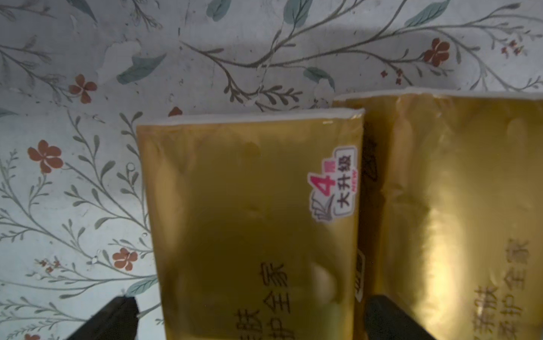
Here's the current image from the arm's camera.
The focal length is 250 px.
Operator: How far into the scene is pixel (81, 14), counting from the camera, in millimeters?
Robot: 133
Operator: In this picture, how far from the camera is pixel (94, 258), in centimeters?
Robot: 16
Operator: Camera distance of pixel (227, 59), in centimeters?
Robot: 15
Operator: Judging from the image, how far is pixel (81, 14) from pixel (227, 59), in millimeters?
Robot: 83
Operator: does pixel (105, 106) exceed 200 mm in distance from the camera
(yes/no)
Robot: no
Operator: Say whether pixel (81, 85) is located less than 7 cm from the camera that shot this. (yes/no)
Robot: no
